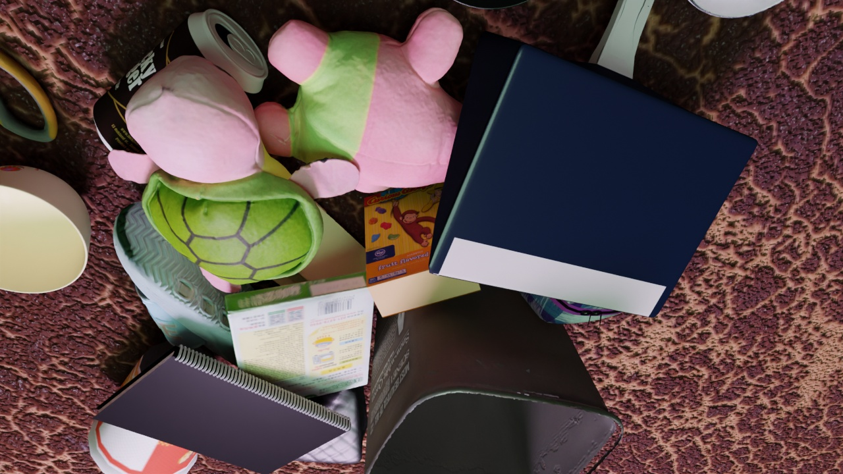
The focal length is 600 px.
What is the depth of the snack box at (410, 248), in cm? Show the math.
Opposite edges: (393, 189), (425, 306)
True size: about 11.1 cm
Size in pixels = sqrt((425 - 393)^2 + (306 - 189)^2) = 121 px
Distance = focal length * true size / size in pixels = 600 * 11.1 / 121 = 55.0 cm
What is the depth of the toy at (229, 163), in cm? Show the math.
Opposite edges: (125, 112), (318, 252)
True size: about 18.0 cm
Size in pixels = sqrt((318 - 125)^2 + (252 - 112)^2) = 238 px
Distance = focal length * true size / size in pixels = 600 * 18.0 / 238 = 45.4 cm
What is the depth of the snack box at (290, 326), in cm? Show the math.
Opposite edges: (227, 318), (373, 318)
True size: about 14.4 cm
Size in pixels = 373 - 227 = 146 px
Distance = focal length * true size / size in pixels = 600 * 14.4 / 146 = 59.2 cm
